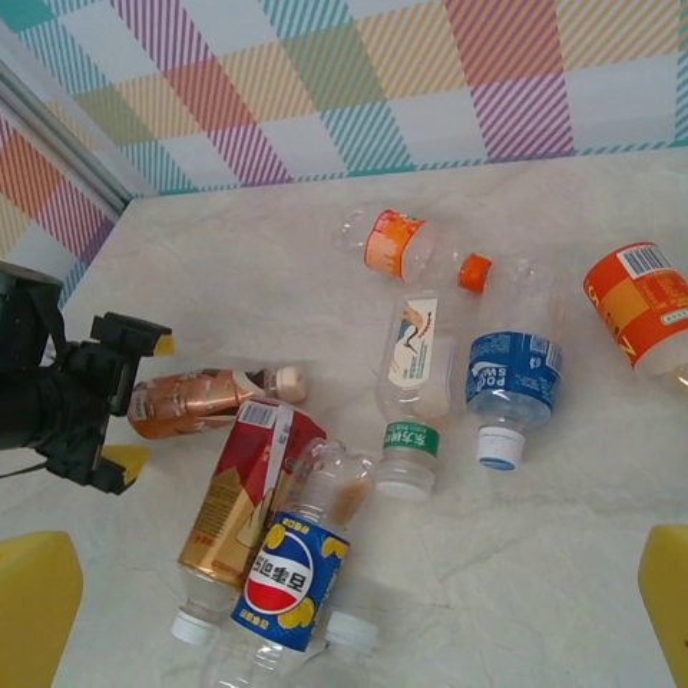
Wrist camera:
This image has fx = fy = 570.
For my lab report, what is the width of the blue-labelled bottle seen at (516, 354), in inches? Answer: approximately 2.5 inches
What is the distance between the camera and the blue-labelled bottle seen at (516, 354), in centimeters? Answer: approximately 38.5 centimeters
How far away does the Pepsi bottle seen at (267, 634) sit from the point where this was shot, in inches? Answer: approximately 14.1 inches
